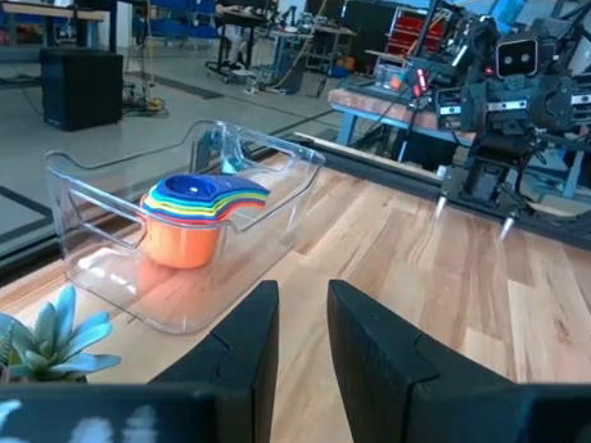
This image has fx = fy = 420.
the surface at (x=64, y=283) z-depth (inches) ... 14
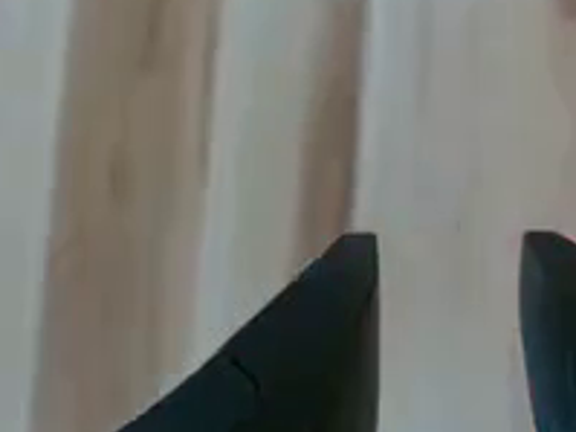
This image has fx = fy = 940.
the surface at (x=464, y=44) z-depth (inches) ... 11
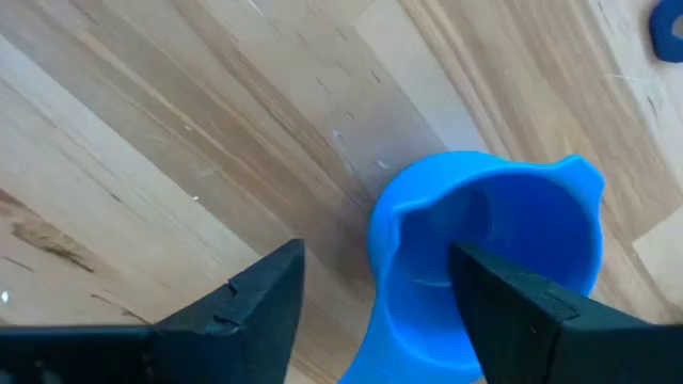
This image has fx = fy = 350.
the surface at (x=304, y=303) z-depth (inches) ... 6
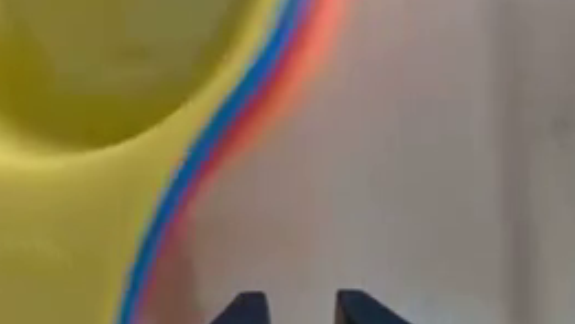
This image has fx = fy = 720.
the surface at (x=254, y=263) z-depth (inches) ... 6
